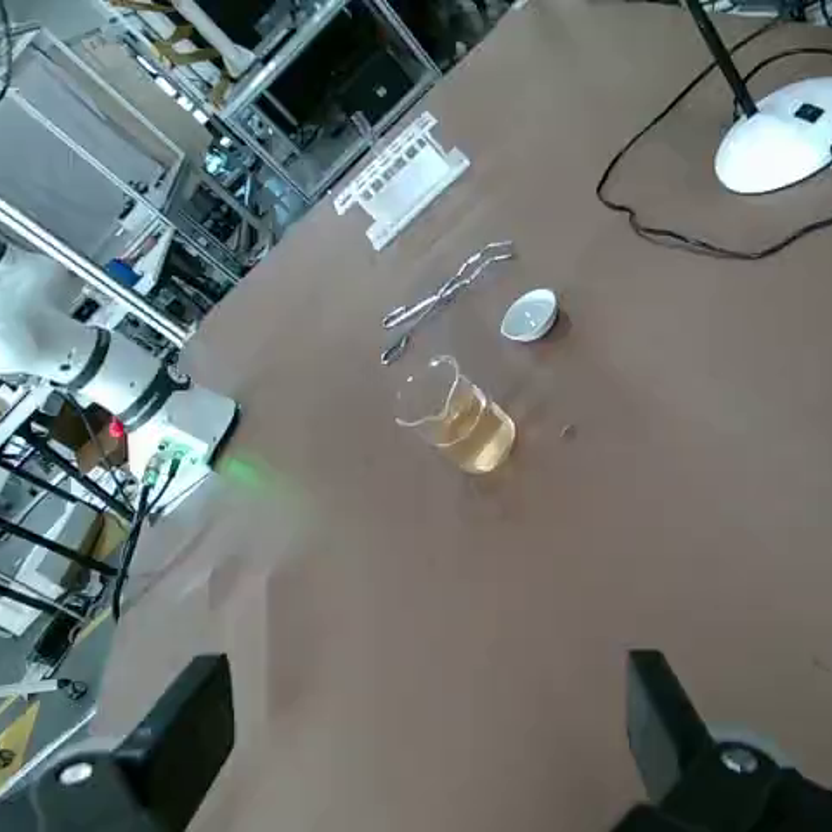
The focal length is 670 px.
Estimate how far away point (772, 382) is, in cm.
50.1
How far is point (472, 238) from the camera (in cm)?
96.9
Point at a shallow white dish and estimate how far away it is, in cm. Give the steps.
Location: (529, 319)
Edge pixels: (509, 339), (554, 295)
Span in the image = √((554 - 509)² + (339 - 295)²) = 63 px
Actual span ≈ 6.5 cm
Depth = focal length · actual span / span in the image = 670 · 6.5 / 63 = 69.1 cm
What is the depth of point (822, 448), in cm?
44.7
